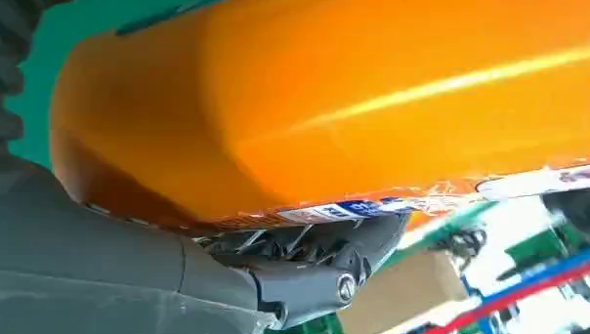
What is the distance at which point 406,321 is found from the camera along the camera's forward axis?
814 mm

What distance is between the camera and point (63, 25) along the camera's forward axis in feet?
0.677

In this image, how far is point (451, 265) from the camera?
2.831ft

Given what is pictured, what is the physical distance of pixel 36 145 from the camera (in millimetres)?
264

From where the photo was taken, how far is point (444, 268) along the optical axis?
843mm

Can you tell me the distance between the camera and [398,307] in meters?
0.829

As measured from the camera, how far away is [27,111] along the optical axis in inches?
9.53

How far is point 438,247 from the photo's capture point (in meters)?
0.829
